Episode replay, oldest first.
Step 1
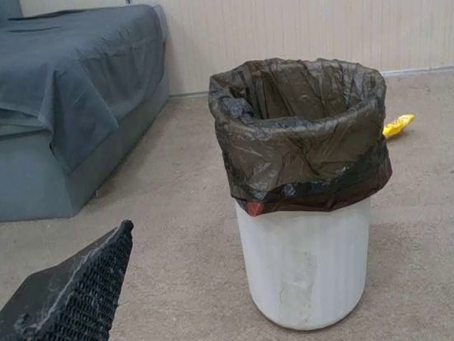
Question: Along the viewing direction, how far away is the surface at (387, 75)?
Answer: 1.49 meters

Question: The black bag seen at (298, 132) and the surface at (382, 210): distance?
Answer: 0.43 meters

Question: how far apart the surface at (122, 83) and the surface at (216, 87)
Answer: 0.60 meters

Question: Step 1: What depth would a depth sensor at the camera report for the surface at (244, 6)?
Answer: 1.51 meters

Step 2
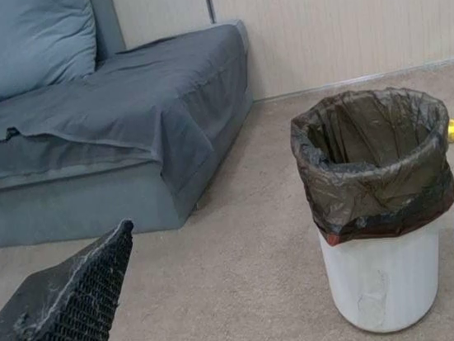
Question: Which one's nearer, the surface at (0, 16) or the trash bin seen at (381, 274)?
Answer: The trash bin seen at (381, 274)

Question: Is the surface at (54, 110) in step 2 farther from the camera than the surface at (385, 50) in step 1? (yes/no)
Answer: No

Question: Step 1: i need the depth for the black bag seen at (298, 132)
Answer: 0.47 meters

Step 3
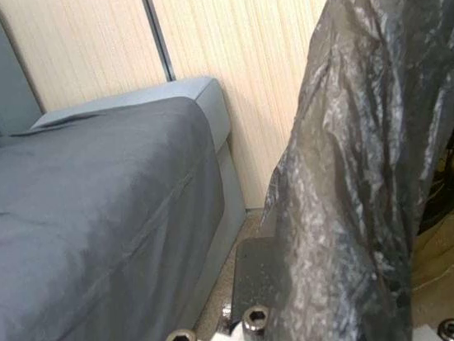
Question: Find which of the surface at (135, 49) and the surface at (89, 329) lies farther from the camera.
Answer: The surface at (135, 49)

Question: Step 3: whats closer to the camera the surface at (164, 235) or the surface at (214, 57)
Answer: The surface at (164, 235)

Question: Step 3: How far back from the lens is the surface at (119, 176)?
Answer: 0.61 meters

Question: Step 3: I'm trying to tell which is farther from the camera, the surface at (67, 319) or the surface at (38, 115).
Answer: The surface at (38, 115)

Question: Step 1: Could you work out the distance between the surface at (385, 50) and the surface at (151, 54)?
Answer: 0.85 meters

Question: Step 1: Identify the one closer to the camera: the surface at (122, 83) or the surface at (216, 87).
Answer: The surface at (216, 87)

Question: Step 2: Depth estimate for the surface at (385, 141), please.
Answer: 0.74 meters

